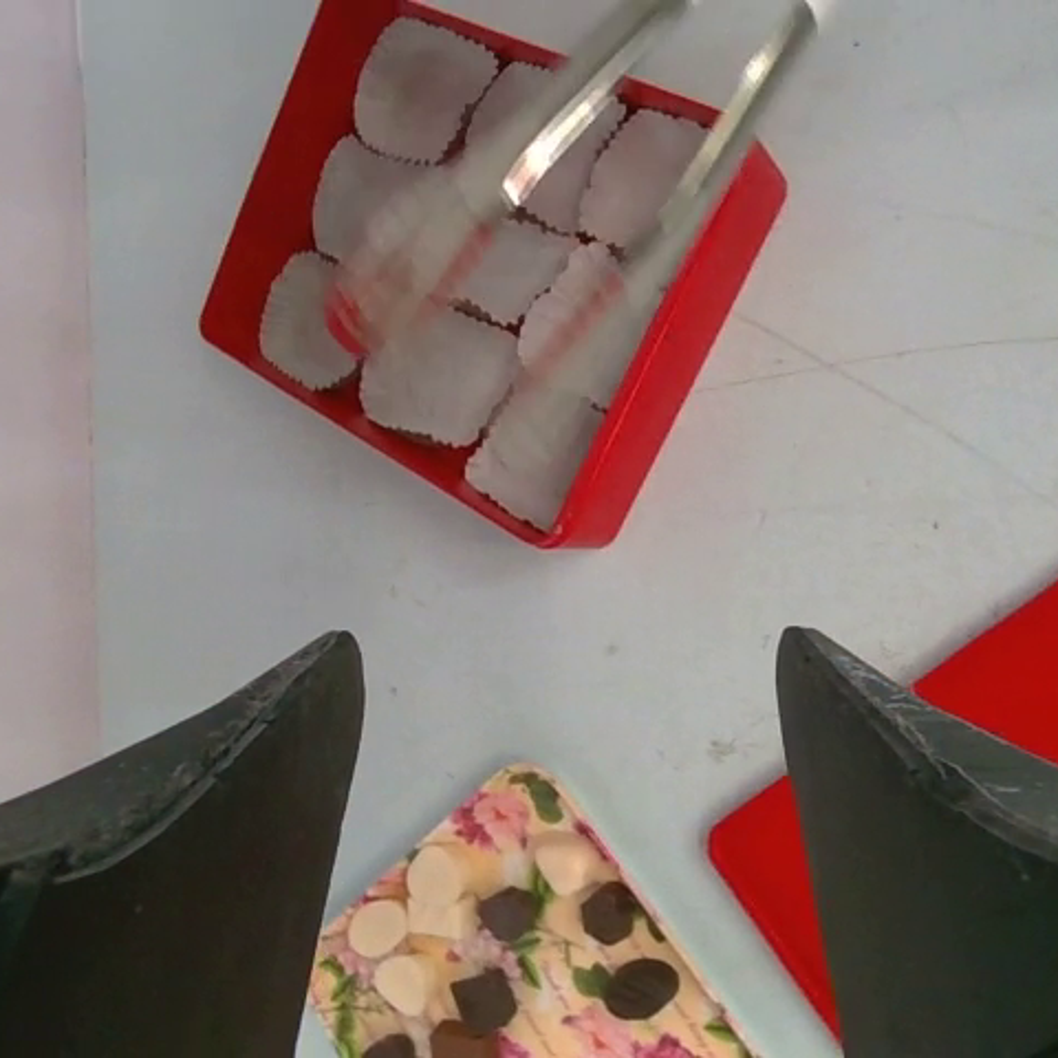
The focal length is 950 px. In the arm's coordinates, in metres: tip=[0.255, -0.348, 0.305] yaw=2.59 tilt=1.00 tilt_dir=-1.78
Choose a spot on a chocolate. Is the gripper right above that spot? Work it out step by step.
Chocolate: pixel (510, 915)
Where the gripper would land: (883, 591)
Gap right in the image ≈ -0.178 m
Gap up in the image ≈ -0.163 m
Image right, in the arm's axes = (cos(yaw), sin(yaw)) = (cos(2.59), sin(2.59)) = (-0.852, 0.524)
Image up, in the arm's axes = (-sin(yaw), cos(yaw)) = (-0.524, -0.852)
Move = gap right · image right + gap up · image up = -0.178 · (-0.852, 0.524) + (-0.163) · (-0.524, -0.852) = (0.237, 0.046) m
New position = tip + move = (0.255, -0.348) + (0.237, 0.046) = (0.492, -0.302) m
Distance to move = √(0.237² + 0.046²) = 0.241 m
Lined up (within 0.02 m)? 0.241 ≥ 0.02, so no
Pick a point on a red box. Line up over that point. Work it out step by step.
Red box: pixel (300, 168)
Where the gripper would land: (883, 591)
Gap right in the image ≈ -0.295 m
Gap up in the image ≈ 0.226 m
Image right, in the arm's axes = (cos(yaw), sin(yaw)) = (cos(2.59), sin(2.59)) = (-0.852, 0.524)
Image up, in the arm's axes = (-sin(yaw), cos(yaw)) = (-0.524, -0.852)
Move = gap right · image right + gap up · image up = -0.295 · (-0.852, 0.524) + 0.226 · (-0.524, -0.852) = (0.133, -0.347) m
New position = tip + move = (0.255, -0.348) + (0.133, -0.347) = (0.388, -0.695) m
Distance to move = √(0.133² + (-0.347)²) = 0.372 m
Lined up before moving (within 0.02 m)? 0.372 ≥ 0.02, so no
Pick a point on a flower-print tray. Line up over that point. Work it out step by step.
Flower-print tray: pixel (549, 801)
Where the gripper would land: (883, 591)
Gap right in the image ≈ -0.162 m
Gap up in the image ≈ -0.108 m
Image right, in the arm's axes = (cos(yaw), sin(yaw)) = (cos(2.59), sin(2.59)) = (-0.852, 0.524)
Image up, in the arm's axes = (-sin(yaw), cos(yaw)) = (-0.524, -0.852)
Move = gap right · image right + gap up · image up = -0.162 · (-0.852, 0.524) + (-0.108) · (-0.524, -0.852) = (0.195, 0.007) m
New position = tip + move = (0.255, -0.348) + (0.195, 0.007) = (0.450, -0.341) m
Distance to move = √(0.195² + 0.007²) = 0.195 m
Lined up before moving (within 0.02 m)? 0.195 ≥ 0.02, so no
